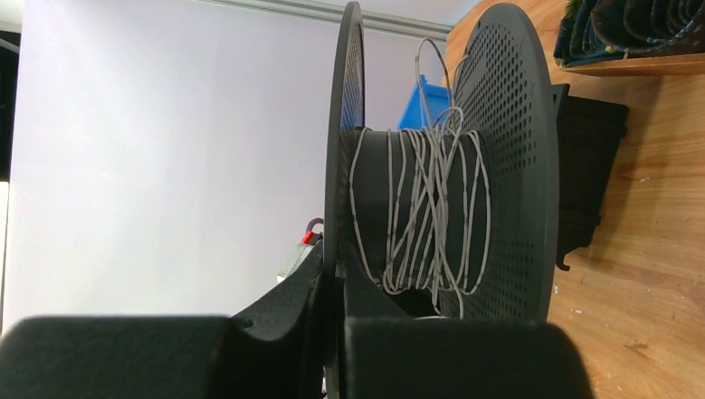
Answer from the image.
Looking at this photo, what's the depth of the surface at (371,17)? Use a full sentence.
The picture puts the surface at (371,17) at a depth of 90.8 cm.
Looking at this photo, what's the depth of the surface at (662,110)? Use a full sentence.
The picture puts the surface at (662,110) at a depth of 34.1 cm.
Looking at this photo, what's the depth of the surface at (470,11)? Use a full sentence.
The picture puts the surface at (470,11) at a depth of 81.0 cm.
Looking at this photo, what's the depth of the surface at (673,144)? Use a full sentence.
The picture puts the surface at (673,144) at a depth of 32.8 cm.
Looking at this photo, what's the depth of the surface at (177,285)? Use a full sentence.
The picture puts the surface at (177,285) at a depth of 92.0 cm.
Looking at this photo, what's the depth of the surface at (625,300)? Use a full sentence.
The picture puts the surface at (625,300) at a depth of 35.7 cm.
